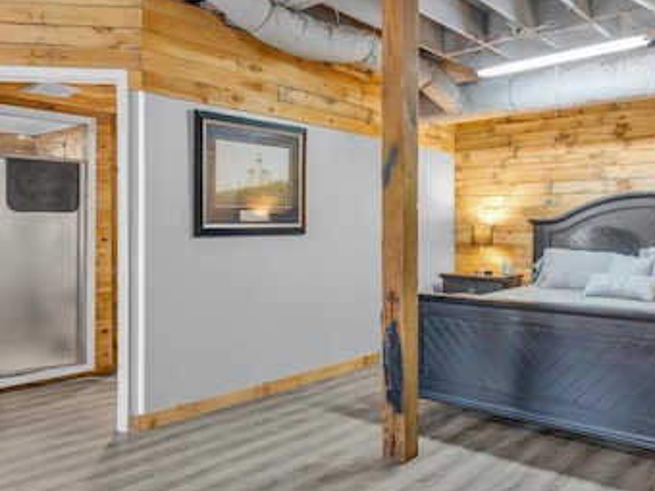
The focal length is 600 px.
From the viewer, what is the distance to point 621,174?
5391 millimetres

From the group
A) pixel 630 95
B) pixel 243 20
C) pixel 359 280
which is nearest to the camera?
pixel 243 20

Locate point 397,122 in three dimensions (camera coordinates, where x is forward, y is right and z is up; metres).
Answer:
(3.19, 0.39, 0.66)

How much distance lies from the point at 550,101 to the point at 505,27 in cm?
81

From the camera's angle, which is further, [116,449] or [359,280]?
[359,280]

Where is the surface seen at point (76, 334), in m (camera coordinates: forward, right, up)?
(5.52, -2.16, -0.78)

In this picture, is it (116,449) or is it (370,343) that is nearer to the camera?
(116,449)

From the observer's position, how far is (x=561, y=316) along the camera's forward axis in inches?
131

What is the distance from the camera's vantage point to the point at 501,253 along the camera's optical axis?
20.8 ft

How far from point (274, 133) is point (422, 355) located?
1992mm

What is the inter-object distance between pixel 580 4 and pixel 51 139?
453 cm

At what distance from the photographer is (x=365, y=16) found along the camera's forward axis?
4194mm

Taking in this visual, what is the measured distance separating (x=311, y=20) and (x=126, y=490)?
10.0ft

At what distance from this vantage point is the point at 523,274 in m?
6.17

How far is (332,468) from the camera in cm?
316

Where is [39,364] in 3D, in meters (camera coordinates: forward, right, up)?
(5.30, -2.36, -1.00)

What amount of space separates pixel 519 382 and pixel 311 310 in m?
1.92

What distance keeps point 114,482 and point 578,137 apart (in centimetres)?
494

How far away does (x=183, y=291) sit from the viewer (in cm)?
409

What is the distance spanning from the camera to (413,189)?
3.22 meters

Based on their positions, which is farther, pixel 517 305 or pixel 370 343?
pixel 370 343

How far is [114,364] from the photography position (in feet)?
18.7

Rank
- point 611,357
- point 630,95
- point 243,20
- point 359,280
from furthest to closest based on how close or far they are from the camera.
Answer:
point 359,280, point 630,95, point 243,20, point 611,357
